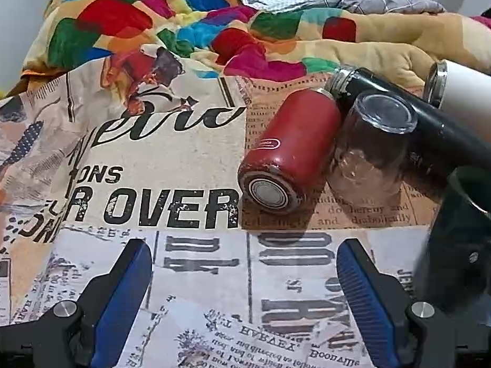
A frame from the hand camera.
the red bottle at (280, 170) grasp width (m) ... 0.054
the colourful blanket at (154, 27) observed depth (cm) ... 69.5
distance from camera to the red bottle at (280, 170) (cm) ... 22.9
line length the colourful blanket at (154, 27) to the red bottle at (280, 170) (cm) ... 61.3
